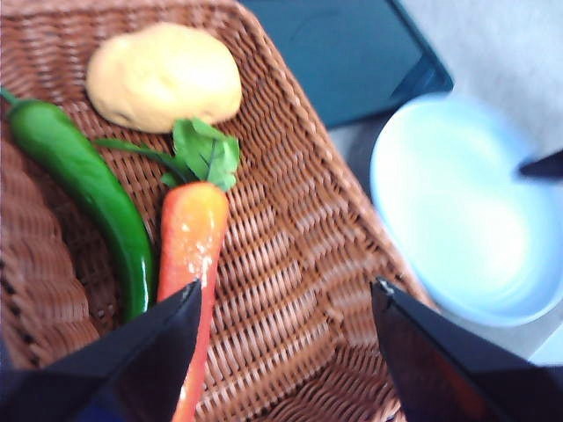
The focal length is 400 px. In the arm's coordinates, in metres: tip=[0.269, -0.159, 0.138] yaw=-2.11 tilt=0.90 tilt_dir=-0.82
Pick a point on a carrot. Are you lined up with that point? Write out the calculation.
Carrot: at (196, 207)
Going straight down, the gripper lands at: (217, 352)
Gap right in the image ≈ -0.025 m
Gap up in the image ≈ 0.068 m
Image right, in the arm's axes = (cos(yaw), sin(yaw)) = (cos(-2.11), sin(-2.11)) = (-0.513, -0.858)
Image up, in the arm's axes = (-sin(yaw), cos(yaw)) = (0.858, -0.513)
Move = gap right × image right + gap up × image up = -0.025 × (-0.513, -0.858) + 0.068 × (0.858, -0.513) = (0.071, -0.013) m
Goal = tip + move = (0.269, -0.159) + (0.071, -0.013) = (0.340, -0.172) m
Distance to move = √(0.071² + (-0.013)²) = 0.072 m
Lined up (within 0.02 m)? 0.072 ≥ 0.02, so no
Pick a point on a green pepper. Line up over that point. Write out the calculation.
Green pepper: at (44, 131)
Going straight down, the gripper lands at: (217, 352)
Gap right in the image ≈ -0.110 m
Gap up in the image ≈ 0.103 m
Image right, in the arm's axes = (cos(yaw), sin(yaw)) = (cos(-2.11), sin(-2.11)) = (-0.513, -0.858)
Image up, in the arm's axes = (-sin(yaw), cos(yaw)) = (0.858, -0.513)
Move = gap right × image right + gap up × image up = -0.110 × (-0.513, -0.858) + 0.103 × (0.858, -0.513) = (0.145, 0.042) m
Goal = tip + move = (0.269, -0.159) + (0.145, 0.042) = (0.414, -0.117) m
Distance to move = √(0.145² + 0.042²) = 0.151 m
Lined up already (within 0.02 m)? 0.151 ≥ 0.02, so no
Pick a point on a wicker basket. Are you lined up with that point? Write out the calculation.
Wicker basket: at (294, 356)
Going straight down, the gripper lands at: (217, 352)
Gap right in the image ≈ 0.051 m
Gap up in the image ≈ 0.002 m
Image right, in the arm's axes = (cos(yaw), sin(yaw)) = (cos(-2.11), sin(-2.11)) = (-0.513, -0.858)
Image up, in the arm's axes = (-sin(yaw), cos(yaw)) = (0.858, -0.513)
Move = gap right × image right + gap up × image up = 0.051 × (-0.513, -0.858) + 0.002 × (0.858, -0.513) = (-0.024, -0.045) m
Goal = tip + move = (0.269, -0.159) + (-0.024, -0.045) = (0.245, -0.204) m
Distance to move = √((-0.024)² + (-0.045)²) = 0.051 m
Lined up (within 0.02 m)? 0.051 ≥ 0.02, so no
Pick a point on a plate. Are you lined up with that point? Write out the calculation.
Plate: at (476, 226)
Going straight down, the gripper lands at: (217, 352)
Gap right in the image ≈ 0.236 m
Gap up in the image ≈ 0.127 m
Image right, in the arm's axes = (cos(yaw), sin(yaw)) = (cos(-2.11), sin(-2.11)) = (-0.513, -0.858)
Image up, in the arm's axes = (-sin(yaw), cos(yaw)) = (0.858, -0.513)
Move = gap right × image right + gap up × image up = 0.236 × (-0.513, -0.858) + 0.127 × (0.858, -0.513) = (-0.012, -0.268) m
Goal = tip + move = (0.269, -0.159) + (-0.012, -0.268) = (0.257, -0.427) m
Distance to move = √((-0.012)² + (-0.268)²) = 0.268 m
Lined up (within 0.02 m)? 0.268 ≥ 0.02, so no
